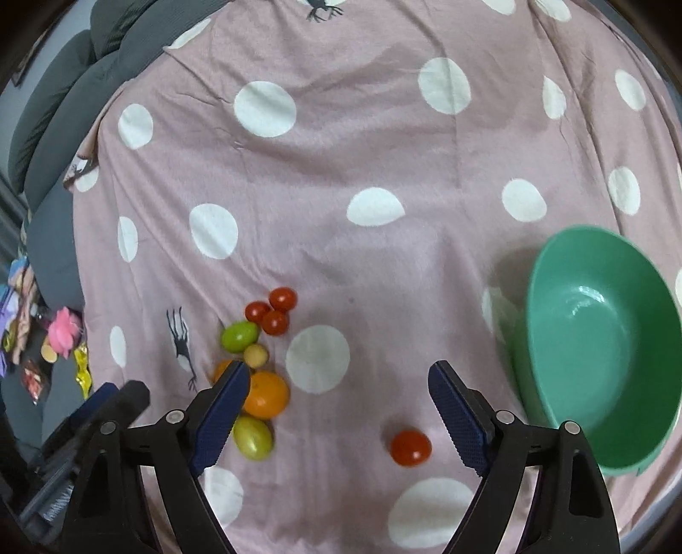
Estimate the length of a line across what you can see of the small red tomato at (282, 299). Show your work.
True span ≈ 3.1 cm
Opposite edges: (268, 299), (297, 299)
Apparent span = 297 − 268 = 29 px
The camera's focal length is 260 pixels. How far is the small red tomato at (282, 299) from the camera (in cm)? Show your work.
Depth = focal length × true span / apparent span = 260 × 3.1 / 29 = 27.8 cm
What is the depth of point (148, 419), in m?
0.257
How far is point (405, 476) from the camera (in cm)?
16.2
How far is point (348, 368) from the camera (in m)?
0.234
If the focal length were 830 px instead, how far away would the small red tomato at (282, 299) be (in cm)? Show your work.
Depth = focal length × true span / apparent span = 830 × 3.1 / 29 = 88.7 cm
